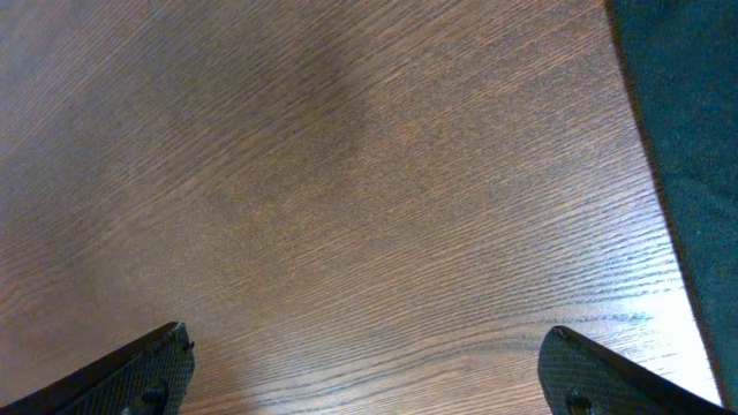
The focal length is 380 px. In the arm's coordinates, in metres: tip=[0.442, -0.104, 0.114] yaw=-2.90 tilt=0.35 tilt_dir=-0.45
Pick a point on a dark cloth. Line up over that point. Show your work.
Dark cloth: at (692, 150)
Spot straight below the gripper: (426, 226)
Error right in the picture ≈ 0.117 m
Error up in the picture ≈ 0.044 m
Picture right, in the arm's axes = (cos(yaw), sin(yaw)) = (cos(-2.90), sin(-2.90)) = (-0.971, -0.239)
Picture up, in the arm's axes = (-sin(yaw), cos(yaw)) = (0.239, -0.971)
Move = error right × picture right + error up × picture up = 0.117 × (-0.971, -0.239) + 0.044 × (0.239, -0.971) = (-0.103, -0.071) m
Target = tip + move = (0.442, -0.104) + (-0.103, -0.071) = (0.339, -0.175) m
Length of the move = √((-0.103)² + (-0.071)²) = 0.125 m
Lined up to begin with (within 0.02 m)? 0.125 ≥ 0.02, so no
